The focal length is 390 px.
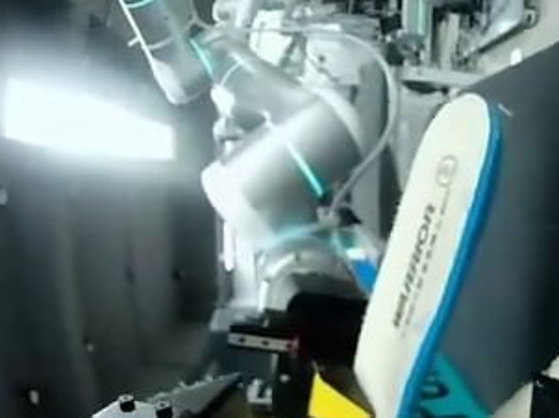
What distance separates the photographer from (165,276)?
4.88 metres

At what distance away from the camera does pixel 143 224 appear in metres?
4.39

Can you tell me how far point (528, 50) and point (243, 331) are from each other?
1811mm

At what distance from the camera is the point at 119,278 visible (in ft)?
12.86

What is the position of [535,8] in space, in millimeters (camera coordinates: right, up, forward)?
(1062, 958, 1319)

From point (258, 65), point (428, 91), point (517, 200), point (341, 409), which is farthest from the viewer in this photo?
point (428, 91)

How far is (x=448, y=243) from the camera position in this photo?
0.12m

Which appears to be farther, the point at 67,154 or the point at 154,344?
the point at 154,344

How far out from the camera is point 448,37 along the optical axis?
2.52 m

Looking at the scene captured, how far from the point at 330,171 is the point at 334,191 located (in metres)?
0.03

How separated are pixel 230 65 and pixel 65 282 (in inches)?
126.53

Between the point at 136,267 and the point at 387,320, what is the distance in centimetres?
445.1

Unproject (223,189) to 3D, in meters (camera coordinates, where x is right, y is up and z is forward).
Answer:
(-0.057, 0.020, 0.392)

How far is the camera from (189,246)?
5.13 m

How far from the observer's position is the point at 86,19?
2.77 meters

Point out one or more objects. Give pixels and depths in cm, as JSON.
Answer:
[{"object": "insole", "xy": [422, 258], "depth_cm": 13.5}]

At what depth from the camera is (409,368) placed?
0.12 metres

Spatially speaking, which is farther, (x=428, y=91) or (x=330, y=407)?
(x=428, y=91)
